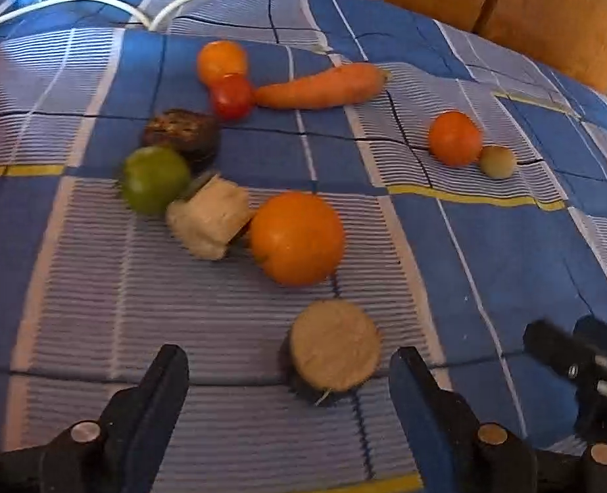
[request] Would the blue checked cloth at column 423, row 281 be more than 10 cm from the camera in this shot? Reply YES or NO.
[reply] YES
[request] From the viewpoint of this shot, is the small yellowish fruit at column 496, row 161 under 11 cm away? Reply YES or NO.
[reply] NO
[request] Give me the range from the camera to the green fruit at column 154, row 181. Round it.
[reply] roughly 16 cm
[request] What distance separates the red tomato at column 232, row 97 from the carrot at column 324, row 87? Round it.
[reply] roughly 7 cm
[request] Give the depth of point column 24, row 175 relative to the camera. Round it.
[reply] roughly 17 cm
